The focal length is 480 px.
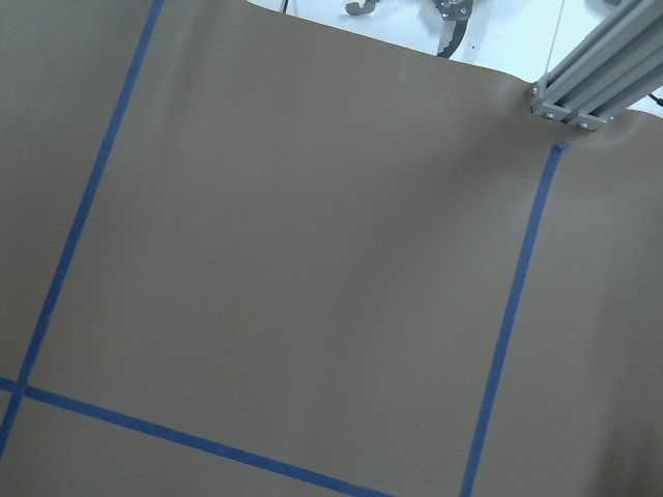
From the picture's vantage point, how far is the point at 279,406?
0.422 m

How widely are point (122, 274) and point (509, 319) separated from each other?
349 mm

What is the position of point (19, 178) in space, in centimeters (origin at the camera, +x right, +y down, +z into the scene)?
(-28.6, -6.7, 43.9)

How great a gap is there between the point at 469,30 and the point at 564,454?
46.4 cm

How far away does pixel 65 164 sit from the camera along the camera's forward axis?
0.441 metres

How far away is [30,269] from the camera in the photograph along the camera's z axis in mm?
431

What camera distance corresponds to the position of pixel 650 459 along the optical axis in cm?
42.2

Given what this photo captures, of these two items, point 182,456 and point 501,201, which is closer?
point 182,456

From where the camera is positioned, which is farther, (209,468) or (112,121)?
(112,121)

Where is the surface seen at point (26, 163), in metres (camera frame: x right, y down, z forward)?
(-0.280, -0.081, 0.440)

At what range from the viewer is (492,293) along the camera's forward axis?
435 mm

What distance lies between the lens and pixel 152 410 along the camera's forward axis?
0.420 metres

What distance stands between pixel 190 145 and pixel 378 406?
0.956ft

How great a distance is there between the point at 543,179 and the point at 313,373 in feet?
0.901

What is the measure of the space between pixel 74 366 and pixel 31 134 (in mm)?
216

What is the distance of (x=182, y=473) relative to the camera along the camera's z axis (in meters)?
0.415

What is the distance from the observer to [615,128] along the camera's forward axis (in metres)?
0.448

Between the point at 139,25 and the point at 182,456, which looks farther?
the point at 139,25

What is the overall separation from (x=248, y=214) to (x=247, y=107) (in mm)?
102

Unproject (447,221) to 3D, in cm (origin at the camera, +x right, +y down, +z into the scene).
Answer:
(10.5, -2.8, 44.1)

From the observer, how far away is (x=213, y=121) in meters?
0.448
